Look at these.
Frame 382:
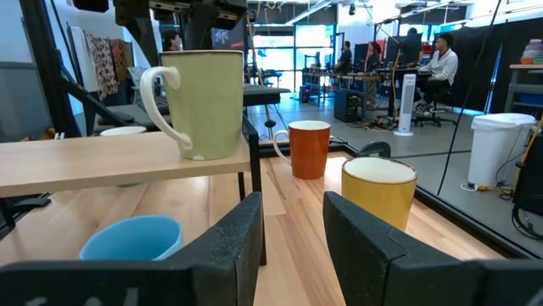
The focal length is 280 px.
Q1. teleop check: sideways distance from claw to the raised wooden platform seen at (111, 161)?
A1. Lining my fingers up with the raised wooden platform seen at (111, 161) takes a sideways move of 20.1 centimeters left.

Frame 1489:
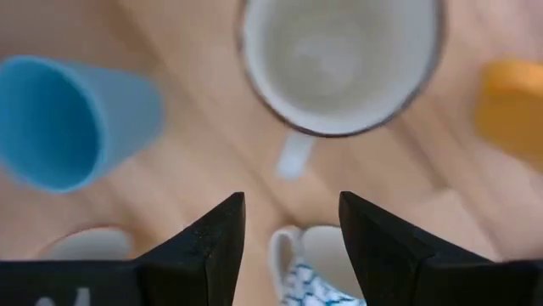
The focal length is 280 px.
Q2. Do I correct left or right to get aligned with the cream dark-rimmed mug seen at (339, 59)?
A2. Compared with the jaws, the cream dark-rimmed mug seen at (339, 59) is off to the right.

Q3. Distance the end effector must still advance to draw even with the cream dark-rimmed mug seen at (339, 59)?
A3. The approach depth from the fingertips to the cream dark-rimmed mug seen at (339, 59) is about 15.5 centimeters.

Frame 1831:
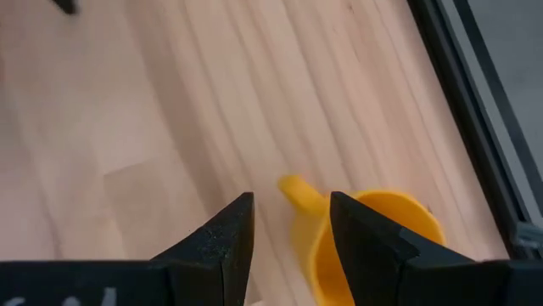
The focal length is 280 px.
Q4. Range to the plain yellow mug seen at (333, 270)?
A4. The plain yellow mug seen at (333, 270) appears at a camera distance of 23.8 centimeters.

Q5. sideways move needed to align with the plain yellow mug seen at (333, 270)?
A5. Taken left-right from the claw, the plain yellow mug seen at (333, 270) is located 4.5 centimeters right.

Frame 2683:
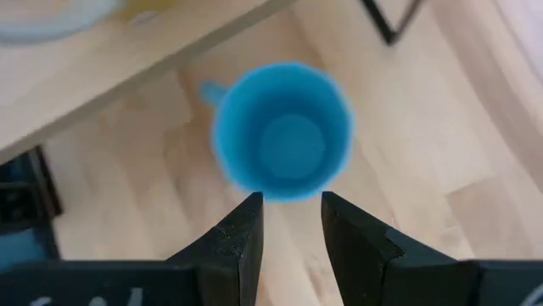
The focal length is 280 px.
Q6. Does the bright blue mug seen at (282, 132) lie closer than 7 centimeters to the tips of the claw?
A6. nope

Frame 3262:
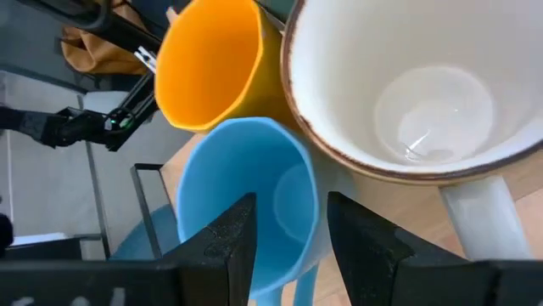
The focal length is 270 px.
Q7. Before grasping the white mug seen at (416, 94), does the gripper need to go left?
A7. nope

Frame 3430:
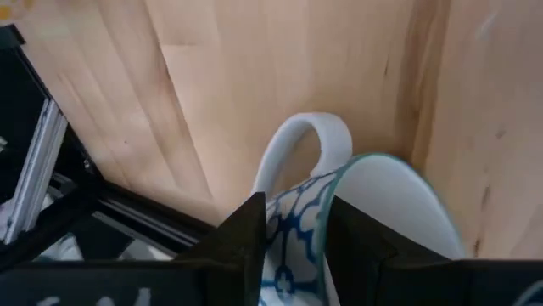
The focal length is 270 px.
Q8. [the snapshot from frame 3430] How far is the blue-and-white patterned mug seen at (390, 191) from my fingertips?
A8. The Euclidean distance from the gripper fingertips to the blue-and-white patterned mug seen at (390, 191) is 4.4 centimeters.

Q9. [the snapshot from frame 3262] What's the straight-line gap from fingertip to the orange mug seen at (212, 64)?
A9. Straight-line range from the fingertips to the orange mug seen at (212, 64): 14.2 centimeters.

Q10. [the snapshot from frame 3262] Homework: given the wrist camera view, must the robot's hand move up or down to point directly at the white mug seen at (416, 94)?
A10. In image space, the end effector points at the white mug seen at (416, 94) after moving up.

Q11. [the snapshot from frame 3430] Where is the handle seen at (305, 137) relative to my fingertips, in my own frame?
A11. For the tool tip to get to the handle seen at (305, 137), move it 0.8 centimeters right, 1.3 centimeters up and 4.3 centimeters forward.

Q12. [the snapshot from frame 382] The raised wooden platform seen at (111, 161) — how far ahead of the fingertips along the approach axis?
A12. In the gripper's forward direction, the gap from the tips to the raised wooden platform seen at (111, 161) measures 20.7 centimeters.

